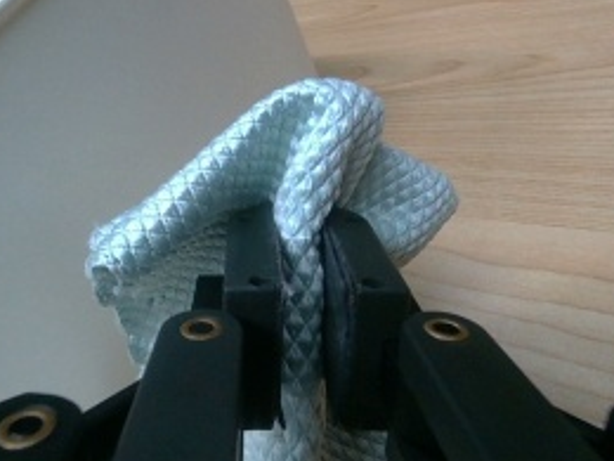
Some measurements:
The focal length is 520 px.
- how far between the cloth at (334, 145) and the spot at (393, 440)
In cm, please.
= 5.4
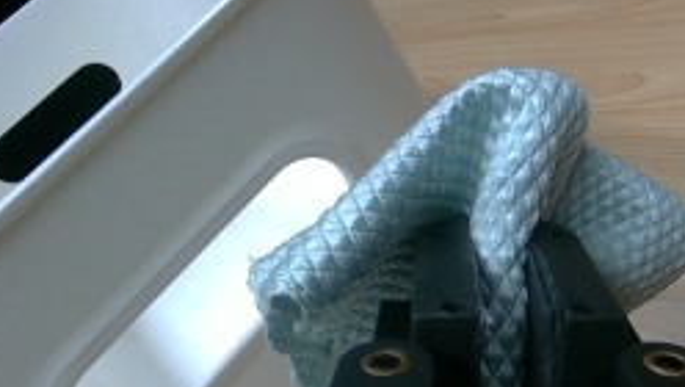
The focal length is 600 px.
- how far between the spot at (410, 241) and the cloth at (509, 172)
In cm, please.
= 2.0
